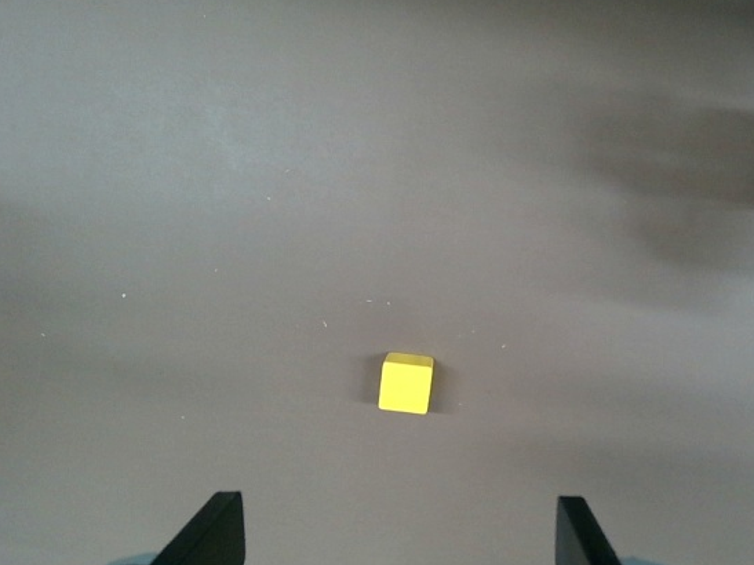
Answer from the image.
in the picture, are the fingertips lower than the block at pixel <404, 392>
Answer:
Yes
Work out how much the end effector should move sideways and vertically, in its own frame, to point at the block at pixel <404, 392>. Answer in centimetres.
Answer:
Left 2.2 centimeters, then down 6.0 centimeters
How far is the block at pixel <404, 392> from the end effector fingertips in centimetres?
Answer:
Approximately 37.3 centimeters
